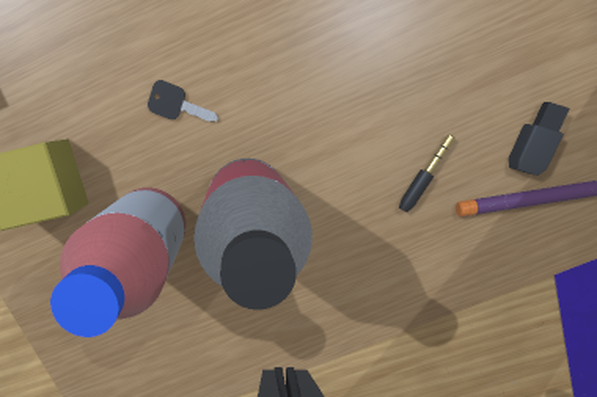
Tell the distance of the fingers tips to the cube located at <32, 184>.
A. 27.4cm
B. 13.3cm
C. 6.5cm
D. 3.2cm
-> A.
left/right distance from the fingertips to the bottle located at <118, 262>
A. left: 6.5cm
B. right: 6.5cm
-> A.
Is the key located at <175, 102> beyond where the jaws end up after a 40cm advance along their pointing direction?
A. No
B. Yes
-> A.
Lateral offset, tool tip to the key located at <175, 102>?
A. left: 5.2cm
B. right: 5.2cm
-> A.
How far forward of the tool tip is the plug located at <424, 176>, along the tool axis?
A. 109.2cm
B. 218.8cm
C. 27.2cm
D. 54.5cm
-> C.
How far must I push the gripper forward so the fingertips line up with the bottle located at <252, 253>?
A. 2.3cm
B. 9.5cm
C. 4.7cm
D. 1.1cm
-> B.
